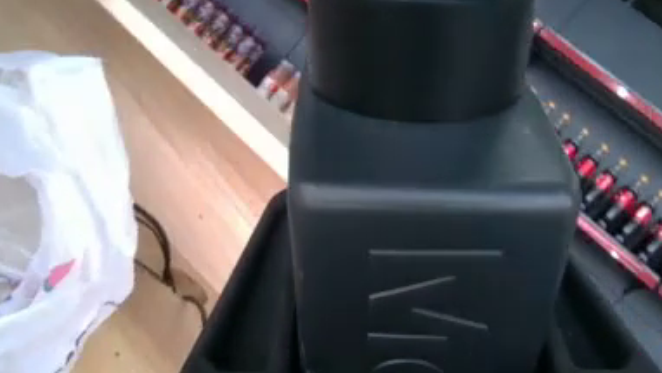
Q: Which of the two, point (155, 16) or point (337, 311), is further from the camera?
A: point (155, 16)
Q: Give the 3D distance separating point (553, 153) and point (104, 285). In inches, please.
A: 11.2
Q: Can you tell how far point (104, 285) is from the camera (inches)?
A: 12.1
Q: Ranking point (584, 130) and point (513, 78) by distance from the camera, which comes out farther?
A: point (584, 130)
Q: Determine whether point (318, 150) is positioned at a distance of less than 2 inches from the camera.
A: No
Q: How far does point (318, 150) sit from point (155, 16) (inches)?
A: 20.3
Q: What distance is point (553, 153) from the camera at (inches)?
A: 2.8
